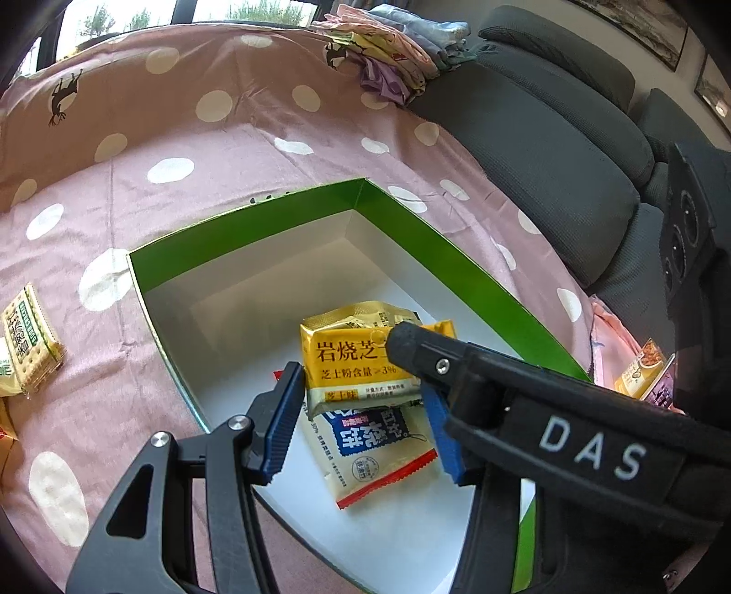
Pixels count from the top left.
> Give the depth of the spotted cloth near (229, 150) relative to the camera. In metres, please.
Around 0.323 m.
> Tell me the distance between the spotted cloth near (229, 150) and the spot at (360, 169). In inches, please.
roughly 8.0 in
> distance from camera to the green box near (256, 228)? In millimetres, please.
It's 180 mm away.
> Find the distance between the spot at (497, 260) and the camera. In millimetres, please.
It's 367 mm away.
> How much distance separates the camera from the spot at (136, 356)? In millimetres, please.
It's about 142 mm away.
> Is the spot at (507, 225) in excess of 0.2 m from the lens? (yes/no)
yes
